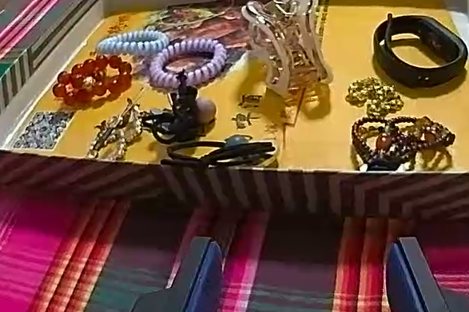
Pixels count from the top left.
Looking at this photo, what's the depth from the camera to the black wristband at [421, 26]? approx. 32.9 centimetres
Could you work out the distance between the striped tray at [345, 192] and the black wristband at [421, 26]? approx. 16.2 centimetres
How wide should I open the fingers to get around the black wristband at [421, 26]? approx. 6.0 centimetres
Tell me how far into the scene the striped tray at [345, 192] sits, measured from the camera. approx. 21.8 centimetres
